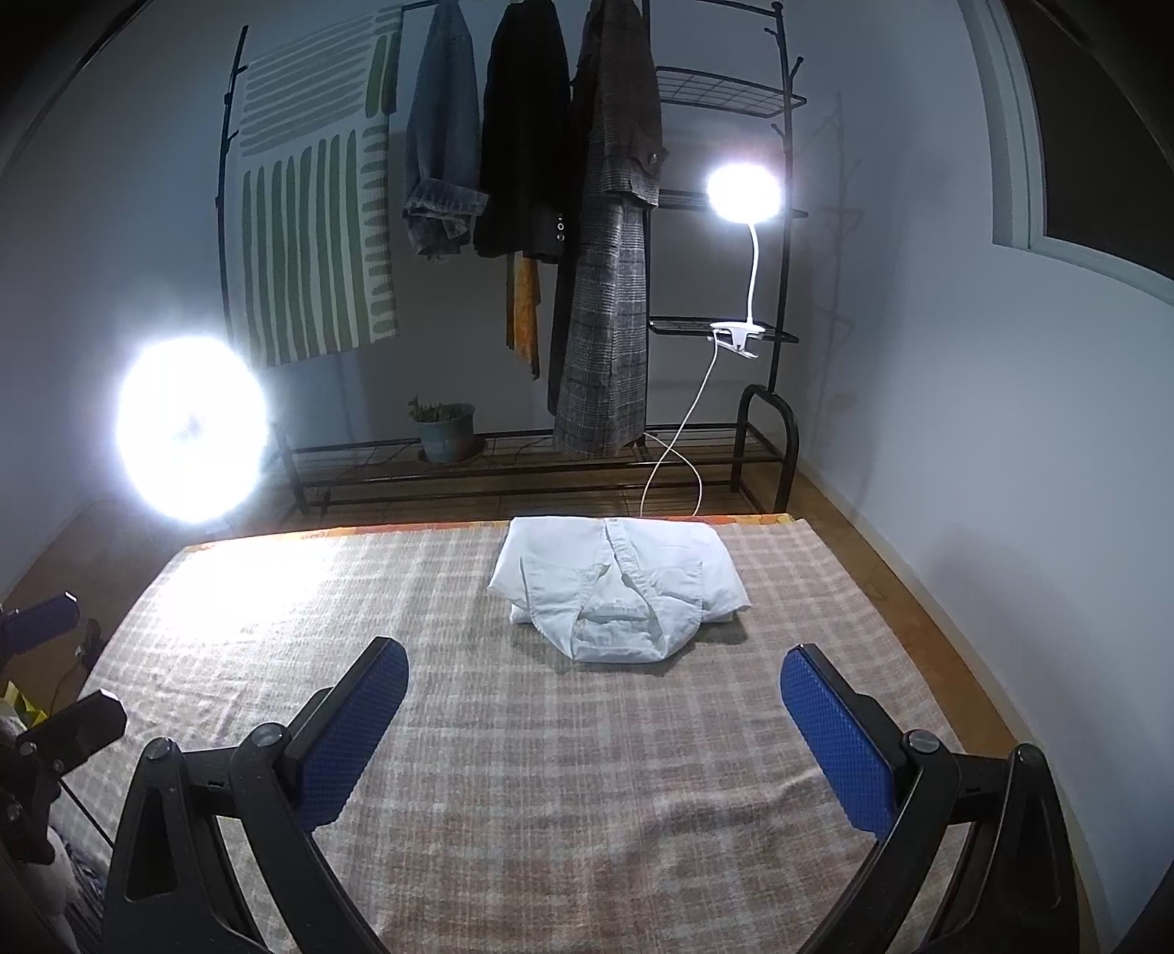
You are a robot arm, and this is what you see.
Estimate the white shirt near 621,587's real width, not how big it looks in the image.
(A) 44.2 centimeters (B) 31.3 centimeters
B

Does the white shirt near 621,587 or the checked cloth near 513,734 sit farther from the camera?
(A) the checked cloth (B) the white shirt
B

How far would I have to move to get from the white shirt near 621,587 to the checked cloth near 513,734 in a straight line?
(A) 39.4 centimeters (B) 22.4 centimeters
B

